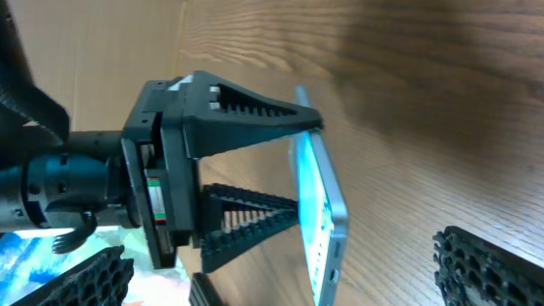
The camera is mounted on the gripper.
Input: What's the distance between the surface at (x=128, y=303) and the surface at (x=37, y=275)? (Unit: millimeters) Digits only.
Output: 263
Input: What's the distance between the surface at (x=357, y=111) and the surface at (x=65, y=212)? (Unit: millimeters) Digits only.
Output: 236
Input: What's the distance between the surface at (x=189, y=151) and the surface at (x=345, y=2)? (Unit: millimeters) Digits only.
Output: 248
Input: Depth check: is the surface at (x=327, y=160) in front of the surface at (x=345, y=2) from the camera's point of view? (yes/no)
Output: yes
Input: Is it the surface at (x=357, y=111) or the surface at (x=128, y=303) that's closer to the camera?
Output: surface at (x=357, y=111)
Input: I'd like the distance from the camera to the surface at (x=37, y=275). (Unit: millimeters) Digits only.
Output: 815
